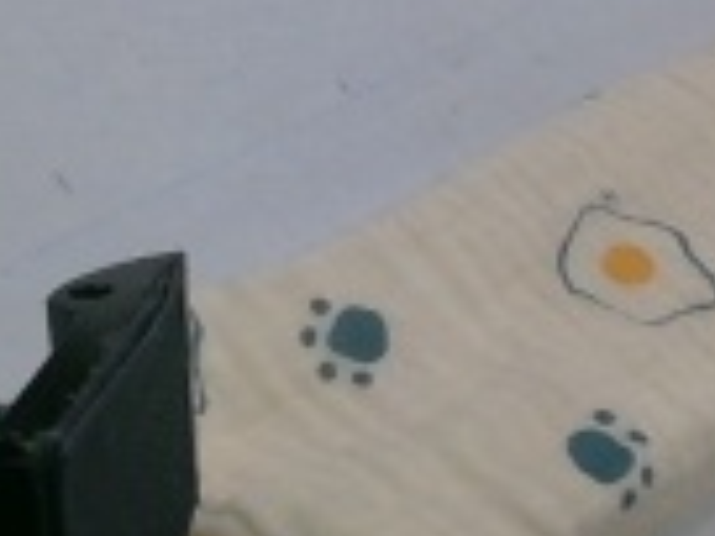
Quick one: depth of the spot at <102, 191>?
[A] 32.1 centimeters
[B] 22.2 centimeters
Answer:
B
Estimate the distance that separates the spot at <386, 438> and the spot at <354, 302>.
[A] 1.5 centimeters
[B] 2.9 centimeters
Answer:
B
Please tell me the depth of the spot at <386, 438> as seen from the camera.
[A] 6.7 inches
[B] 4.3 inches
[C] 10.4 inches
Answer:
A
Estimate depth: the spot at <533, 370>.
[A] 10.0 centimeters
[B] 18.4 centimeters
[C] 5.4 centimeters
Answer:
B
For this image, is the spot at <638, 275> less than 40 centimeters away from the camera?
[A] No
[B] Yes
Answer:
B
